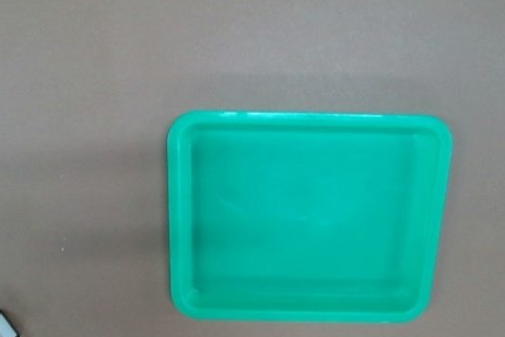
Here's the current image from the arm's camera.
Query: The green tray: how wide?
Result: 331 millimetres
Query: How far away from the viewer does the green tray sit?
Result: 541 millimetres
